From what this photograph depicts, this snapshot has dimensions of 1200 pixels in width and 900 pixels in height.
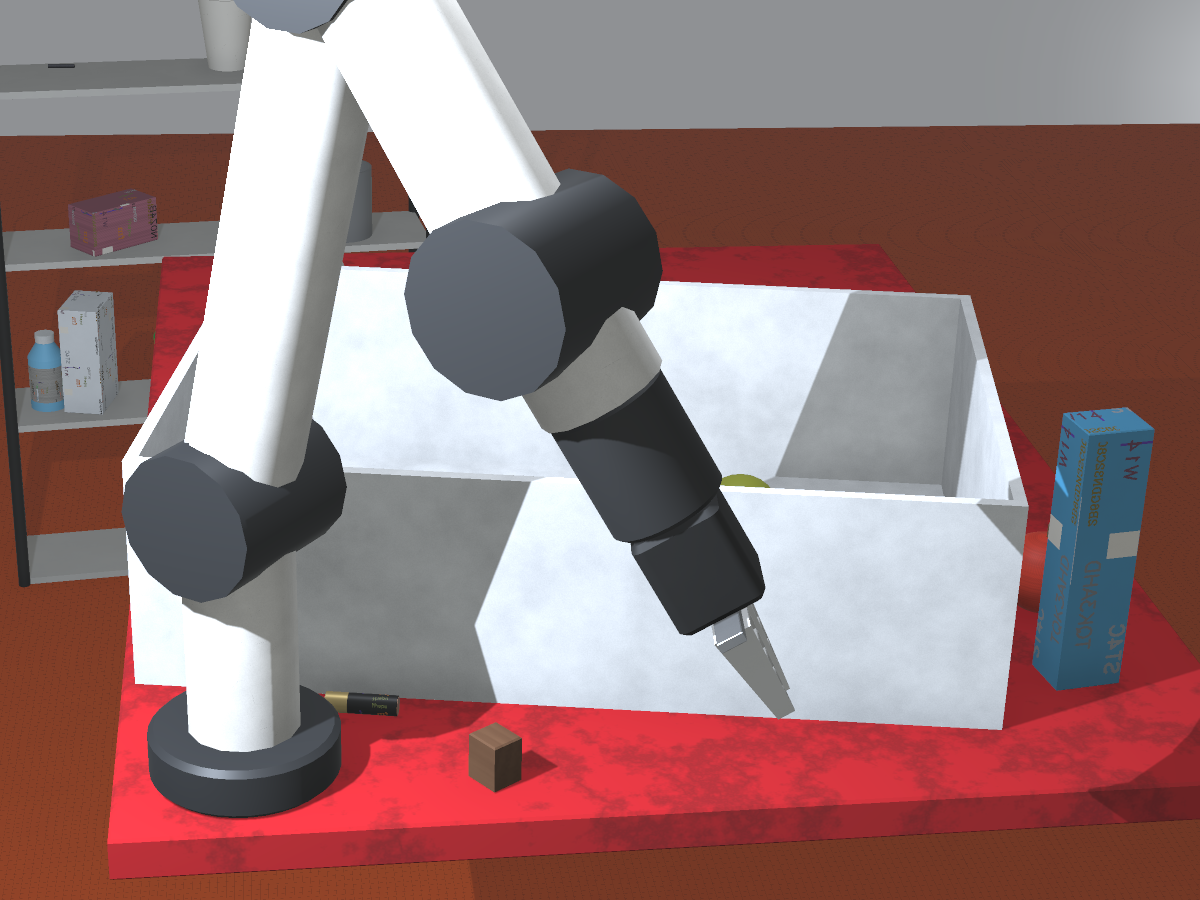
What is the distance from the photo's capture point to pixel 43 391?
363.4 centimetres

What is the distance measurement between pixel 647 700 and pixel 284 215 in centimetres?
47.3

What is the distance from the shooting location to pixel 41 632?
140.29 inches

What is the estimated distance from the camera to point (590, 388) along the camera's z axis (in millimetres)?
1165

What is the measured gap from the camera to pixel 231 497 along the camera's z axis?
53.01 inches

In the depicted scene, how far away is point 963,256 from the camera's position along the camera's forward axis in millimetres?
5331

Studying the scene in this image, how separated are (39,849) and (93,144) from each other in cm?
323.8

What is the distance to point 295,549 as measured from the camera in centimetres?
142.1

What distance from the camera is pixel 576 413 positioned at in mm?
1171

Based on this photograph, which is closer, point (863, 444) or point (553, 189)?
point (553, 189)

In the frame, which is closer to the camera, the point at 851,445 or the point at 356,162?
the point at 356,162

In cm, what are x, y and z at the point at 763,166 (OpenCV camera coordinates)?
(42.5, -73.6, 593.3)

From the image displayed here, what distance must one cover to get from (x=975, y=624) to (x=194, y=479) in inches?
21.04

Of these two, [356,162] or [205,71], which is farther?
[205,71]

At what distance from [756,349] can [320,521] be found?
0.56m

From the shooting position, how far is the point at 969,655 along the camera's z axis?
154.5 cm

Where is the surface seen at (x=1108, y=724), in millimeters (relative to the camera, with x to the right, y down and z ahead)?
(351, 190, 1578)

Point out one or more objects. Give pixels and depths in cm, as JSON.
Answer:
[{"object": "block", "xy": [495, 757], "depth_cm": 146.4}]
